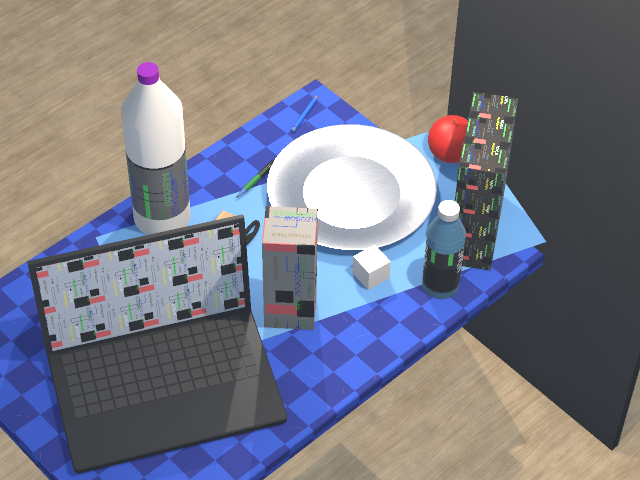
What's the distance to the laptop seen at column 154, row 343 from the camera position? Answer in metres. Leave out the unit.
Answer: 2.26
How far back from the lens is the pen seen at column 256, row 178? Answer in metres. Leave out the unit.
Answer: 2.48
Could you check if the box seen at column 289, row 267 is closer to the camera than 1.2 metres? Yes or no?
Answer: No.
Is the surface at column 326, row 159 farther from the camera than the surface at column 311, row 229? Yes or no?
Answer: Yes.
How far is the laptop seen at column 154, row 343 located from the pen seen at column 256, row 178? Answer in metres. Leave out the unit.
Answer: 0.35
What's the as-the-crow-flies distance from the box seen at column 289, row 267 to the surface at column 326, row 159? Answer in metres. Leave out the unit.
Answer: 0.37
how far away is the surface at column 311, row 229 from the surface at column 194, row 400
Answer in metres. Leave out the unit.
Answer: 0.29
